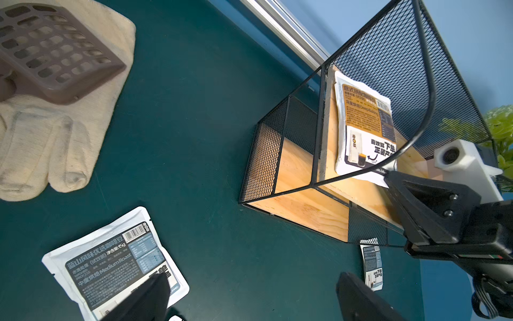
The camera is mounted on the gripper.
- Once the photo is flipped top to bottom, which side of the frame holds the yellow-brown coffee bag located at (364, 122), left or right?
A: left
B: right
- B
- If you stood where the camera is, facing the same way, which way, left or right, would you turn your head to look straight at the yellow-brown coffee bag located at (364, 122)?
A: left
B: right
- B
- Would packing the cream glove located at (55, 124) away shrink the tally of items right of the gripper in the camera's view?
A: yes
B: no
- B
